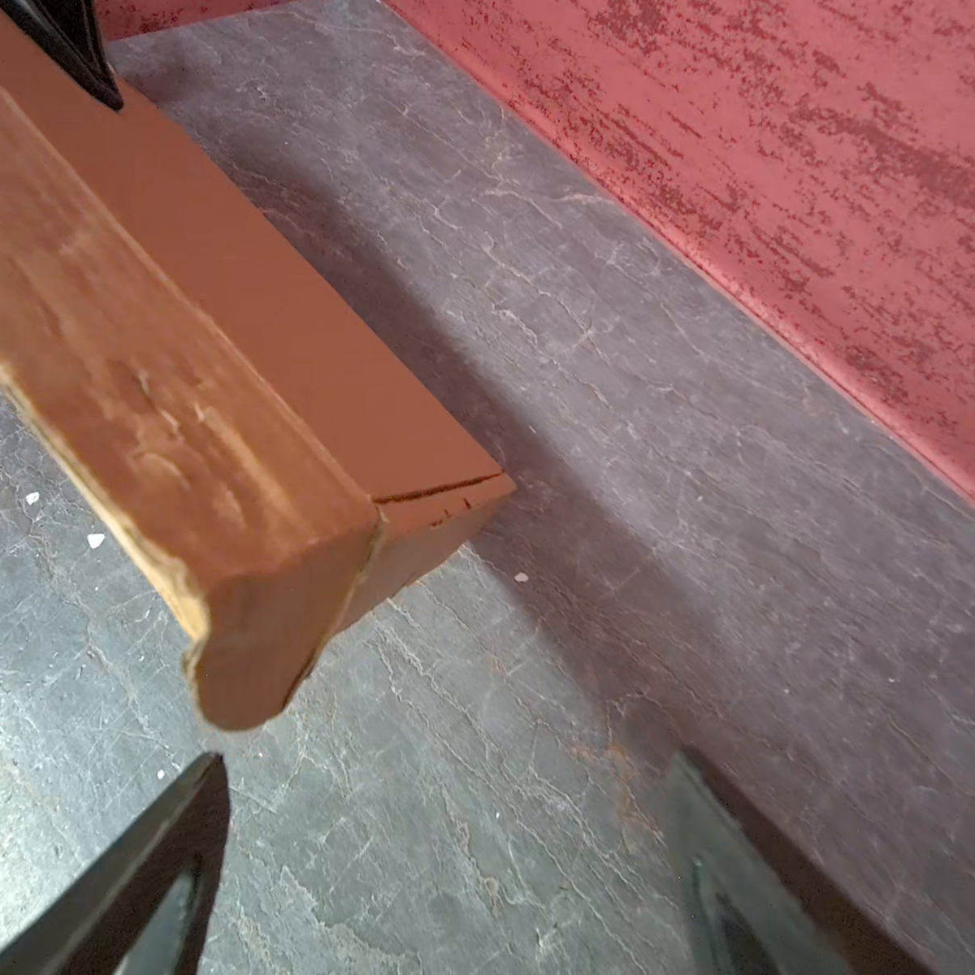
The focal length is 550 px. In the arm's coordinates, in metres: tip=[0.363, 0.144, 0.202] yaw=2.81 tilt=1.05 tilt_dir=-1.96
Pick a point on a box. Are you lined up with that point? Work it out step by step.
Box: pixel (139, 295)
Spot straight below the gripper: (396, 831)
Gap right in the picture ≈ -0.059 m
Gap up in the picture ≈ 0.075 m
Picture right, in the arm's axes = (cos(yaw), sin(yaw)) = (cos(2.81), sin(2.81)) = (-0.946, 0.326)
Picture up, in the arm's axes = (-sin(yaw), cos(yaw)) = (-0.326, -0.946)
Move = gap right · picture right + gap up · picture up = -0.059 · (-0.946, 0.326) + 0.075 · (-0.326, -0.946) = (0.031, -0.090) m
Goal = tip + move = (0.363, 0.144) + (0.031, -0.090) = (0.394, 0.054) m
Length of the move = √(0.031² + (-0.090)²) = 0.095 m
Lined up (within 0.02 m)? 0.095 ≥ 0.02, so no
